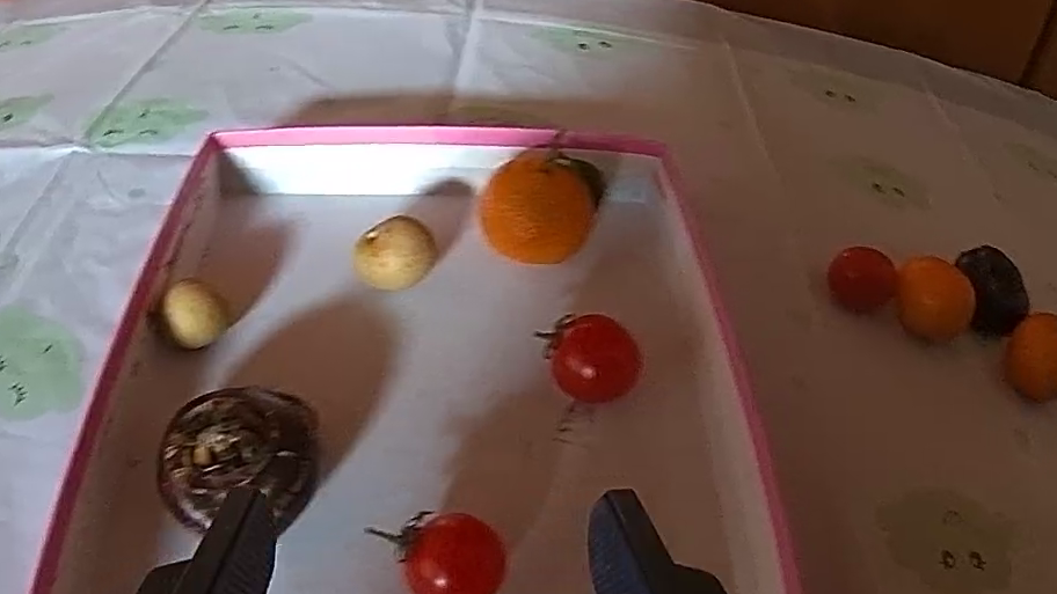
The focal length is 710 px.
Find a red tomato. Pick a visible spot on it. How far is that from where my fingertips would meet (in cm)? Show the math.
Where the fingertips would meet: at (428, 499), depth ≈ 13.1 cm
Red tomato: at (592, 356), depth ≈ 21.1 cm
Forward = object depth - fingertip depth = 21.1 - 13.1 = 8.0 cm
Right of the fingertips ≈ 4.9 cm
Down from the fingertips ≈ -2.2 cm
Total distance = sqrt(forward^2 + right^2 + down^2) = sqrt(8.0^2 + 4.9^2 + (-2.2)^2) = 9.6 cm
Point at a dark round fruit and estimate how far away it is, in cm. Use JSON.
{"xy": [998, 283], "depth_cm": 25.0}
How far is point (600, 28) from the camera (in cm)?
41.7
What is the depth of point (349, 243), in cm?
27.3
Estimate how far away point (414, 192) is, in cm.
29.3
